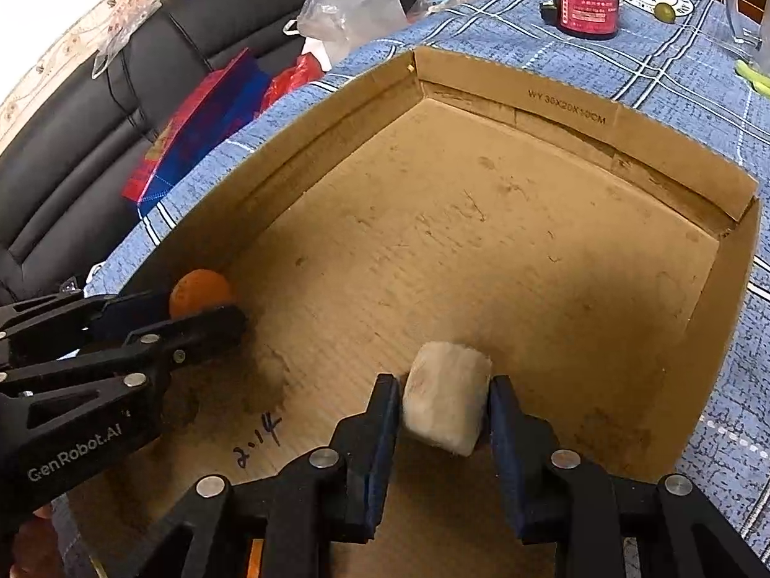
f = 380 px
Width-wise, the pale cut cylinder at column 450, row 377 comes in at 1 inch.
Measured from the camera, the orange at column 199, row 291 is 6 inches away.
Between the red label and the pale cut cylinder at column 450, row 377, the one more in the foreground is the pale cut cylinder.
